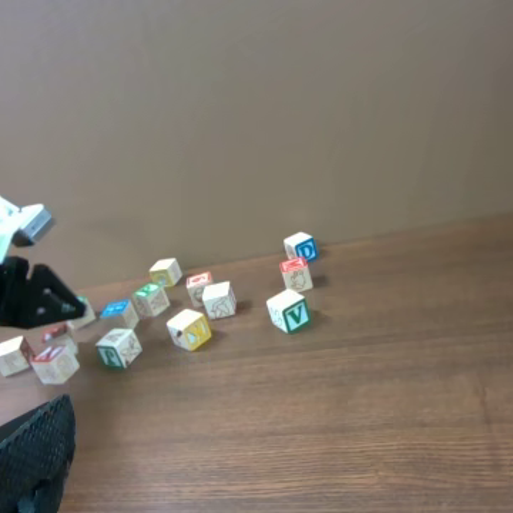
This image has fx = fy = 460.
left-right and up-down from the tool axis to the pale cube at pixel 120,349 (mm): left 182 / down 210
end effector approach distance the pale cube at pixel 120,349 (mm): 312
